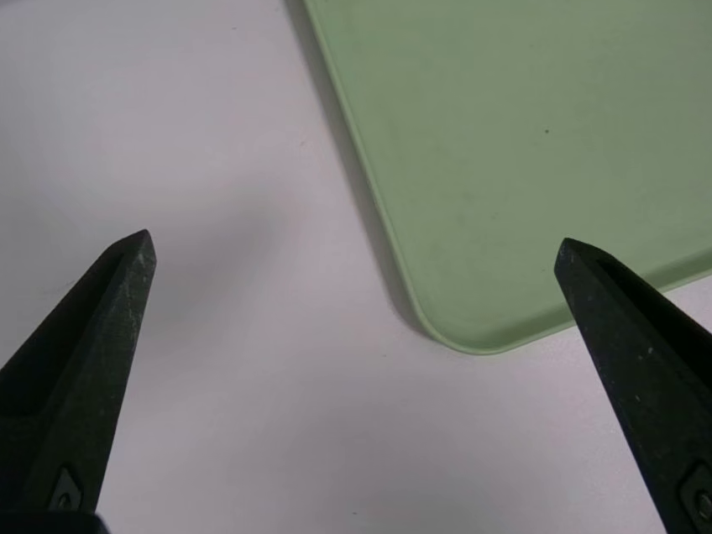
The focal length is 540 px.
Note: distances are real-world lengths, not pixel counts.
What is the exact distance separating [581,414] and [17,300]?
0.271 m

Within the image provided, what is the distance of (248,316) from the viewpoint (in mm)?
248

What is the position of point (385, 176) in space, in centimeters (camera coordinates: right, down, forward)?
(1.3, -4.1, 25.1)

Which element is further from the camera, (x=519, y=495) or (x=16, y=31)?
(x=519, y=495)

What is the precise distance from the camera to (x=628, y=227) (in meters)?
0.265

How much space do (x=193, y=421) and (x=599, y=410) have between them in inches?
7.64

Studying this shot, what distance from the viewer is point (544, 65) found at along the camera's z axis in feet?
0.846

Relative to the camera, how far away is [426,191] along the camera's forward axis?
9.97 inches

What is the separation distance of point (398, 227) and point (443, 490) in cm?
12.7

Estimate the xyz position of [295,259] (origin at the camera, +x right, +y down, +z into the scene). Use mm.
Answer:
(-29, -4, 250)

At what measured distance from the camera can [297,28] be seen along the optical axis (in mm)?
247

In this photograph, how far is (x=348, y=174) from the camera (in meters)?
0.252

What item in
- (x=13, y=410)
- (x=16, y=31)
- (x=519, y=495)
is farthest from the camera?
(x=519, y=495)

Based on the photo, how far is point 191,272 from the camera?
9.62 inches

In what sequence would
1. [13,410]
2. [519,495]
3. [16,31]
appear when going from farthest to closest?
[519,495] → [16,31] → [13,410]

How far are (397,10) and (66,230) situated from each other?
0.596 feet

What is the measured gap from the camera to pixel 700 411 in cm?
8.1

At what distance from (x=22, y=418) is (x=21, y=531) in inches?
0.74

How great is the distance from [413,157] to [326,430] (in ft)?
0.438

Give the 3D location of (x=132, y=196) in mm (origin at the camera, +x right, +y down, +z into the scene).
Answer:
(-102, -32, 240)

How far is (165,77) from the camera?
0.240 meters

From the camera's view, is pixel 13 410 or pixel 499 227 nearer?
pixel 13 410
